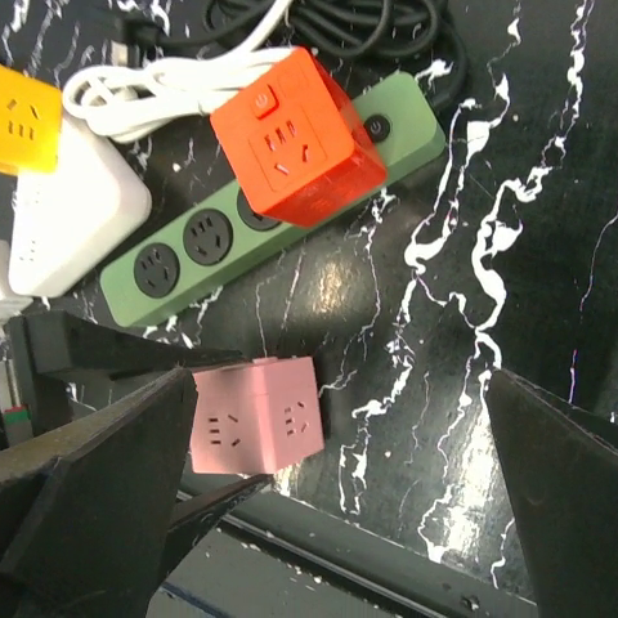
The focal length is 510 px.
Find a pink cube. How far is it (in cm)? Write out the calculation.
Location: (256, 425)
Endpoints: (254, 361), (258, 473)
Span in pixels = √((258 - 254)² + (473 - 361)²) = 112 px
Actual span ≈ 6.1 cm
Distance = focal length × actual span / span in pixels = 510 × 6.1 / 112 = 27.8 cm
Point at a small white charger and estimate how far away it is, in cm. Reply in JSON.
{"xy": [76, 211], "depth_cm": 34.2}
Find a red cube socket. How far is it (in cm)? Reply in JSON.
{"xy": [303, 155], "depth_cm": 23.4}
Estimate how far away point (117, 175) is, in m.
0.330
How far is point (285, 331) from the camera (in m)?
0.338
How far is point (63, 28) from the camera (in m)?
0.394
